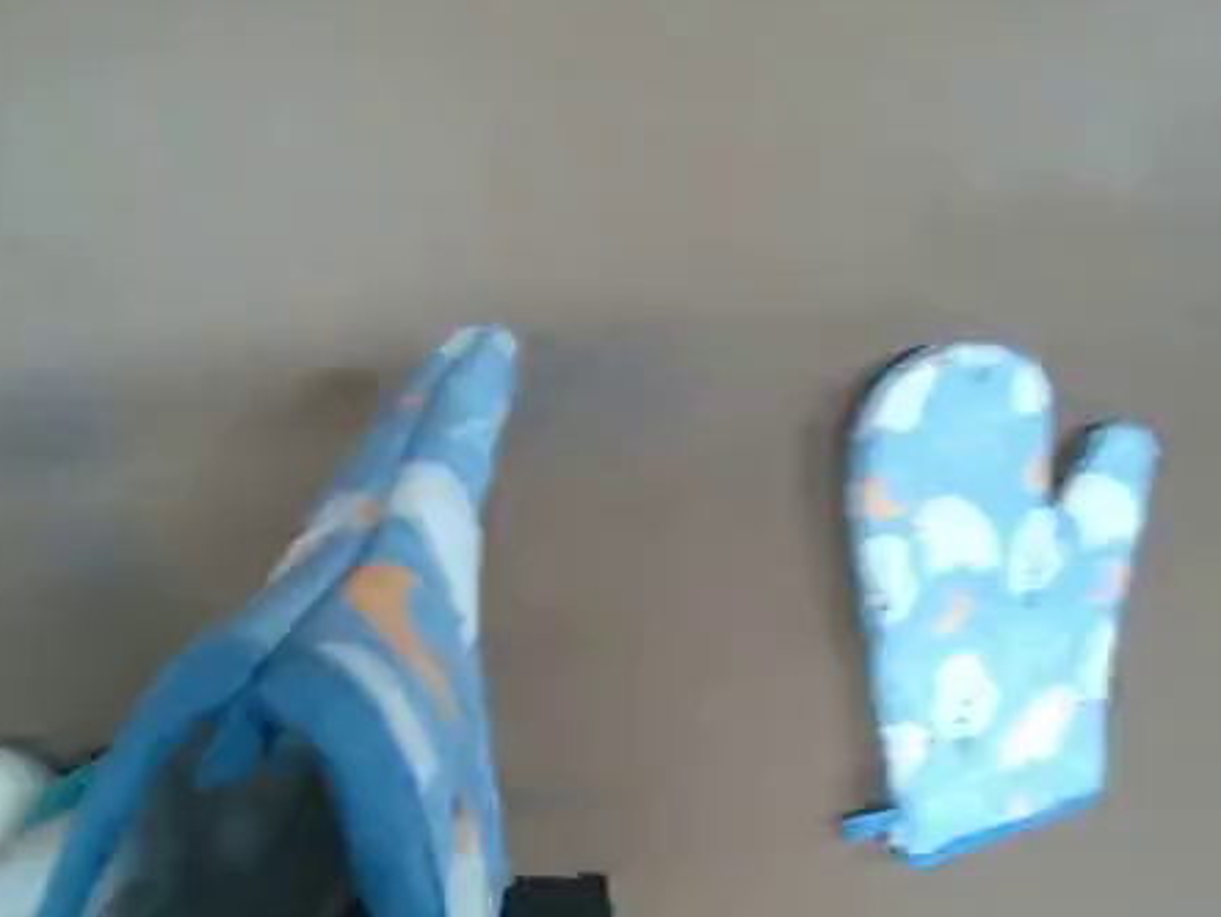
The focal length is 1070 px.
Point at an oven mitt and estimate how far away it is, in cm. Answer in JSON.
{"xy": [993, 575], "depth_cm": 51.4}
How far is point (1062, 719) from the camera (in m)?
0.56
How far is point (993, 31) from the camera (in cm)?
45.7
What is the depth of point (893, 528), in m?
0.48
